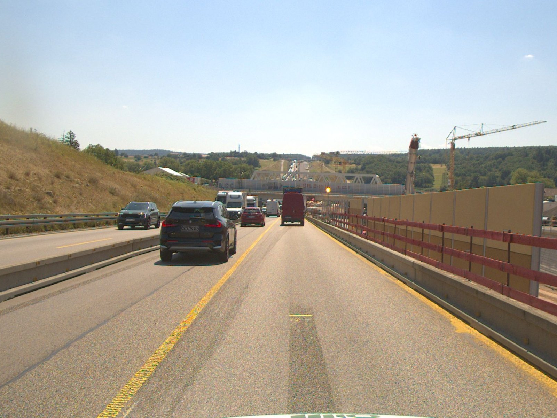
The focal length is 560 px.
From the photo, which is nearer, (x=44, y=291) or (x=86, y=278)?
(x=44, y=291)

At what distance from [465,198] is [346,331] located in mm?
22523

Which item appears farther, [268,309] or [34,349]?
[268,309]

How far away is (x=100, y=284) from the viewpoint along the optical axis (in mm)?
11086

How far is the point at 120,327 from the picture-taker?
7165 mm

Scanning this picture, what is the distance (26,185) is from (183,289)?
37.0 m

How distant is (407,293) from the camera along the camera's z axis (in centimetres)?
1011

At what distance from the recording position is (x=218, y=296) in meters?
9.72

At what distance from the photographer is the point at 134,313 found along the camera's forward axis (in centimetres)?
803

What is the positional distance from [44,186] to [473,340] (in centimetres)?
4544

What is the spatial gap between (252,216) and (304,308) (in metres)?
34.0

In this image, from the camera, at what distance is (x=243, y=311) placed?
8201mm

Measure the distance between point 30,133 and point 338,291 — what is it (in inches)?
2297

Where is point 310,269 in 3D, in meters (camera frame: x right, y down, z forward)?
(0.81, 1.43, 14.02)

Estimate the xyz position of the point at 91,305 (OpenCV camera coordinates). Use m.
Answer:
(-2.83, 1.39, 8.68)

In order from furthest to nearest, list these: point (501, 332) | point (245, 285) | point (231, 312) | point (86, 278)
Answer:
point (86, 278) → point (245, 285) → point (231, 312) → point (501, 332)

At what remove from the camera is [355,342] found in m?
6.45

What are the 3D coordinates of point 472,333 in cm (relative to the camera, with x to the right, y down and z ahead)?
(243, 148, 692)

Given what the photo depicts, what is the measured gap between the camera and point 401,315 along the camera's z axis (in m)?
8.10

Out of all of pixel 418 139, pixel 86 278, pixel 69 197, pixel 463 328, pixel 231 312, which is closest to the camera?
pixel 463 328

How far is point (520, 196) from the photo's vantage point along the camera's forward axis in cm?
2096

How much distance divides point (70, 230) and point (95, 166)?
135ft

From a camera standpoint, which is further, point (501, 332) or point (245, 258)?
point (245, 258)
